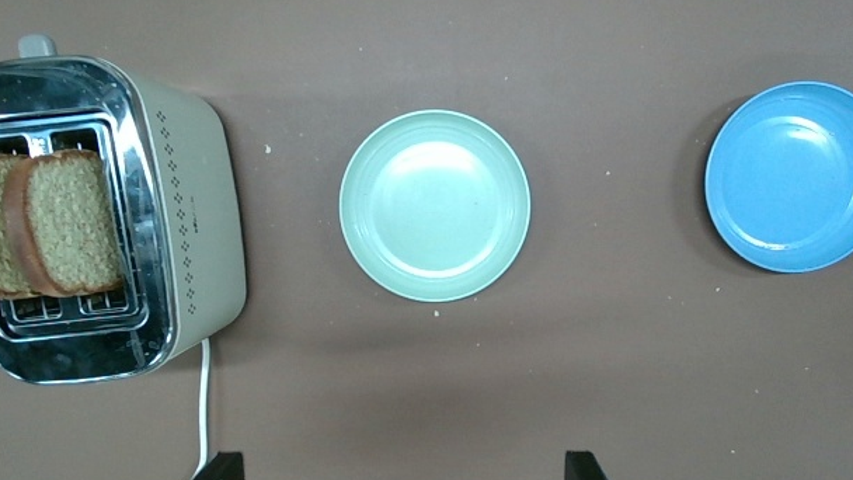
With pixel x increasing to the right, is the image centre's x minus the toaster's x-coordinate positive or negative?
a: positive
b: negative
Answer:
a
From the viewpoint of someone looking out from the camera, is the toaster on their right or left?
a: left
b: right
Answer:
a
